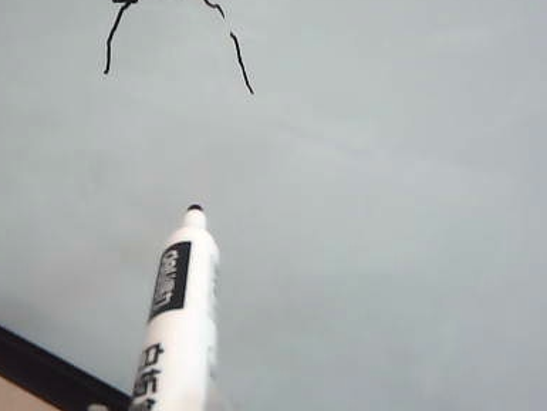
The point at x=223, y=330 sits 40 centimeters from the camera.
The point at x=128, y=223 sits 40 centimeters from the camera.
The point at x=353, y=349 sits 37 centimeters from the camera.
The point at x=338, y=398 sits 38 centimeters from the camera.
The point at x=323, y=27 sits 31 centimeters from the camera.
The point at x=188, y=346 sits 11 centimeters from the camera.
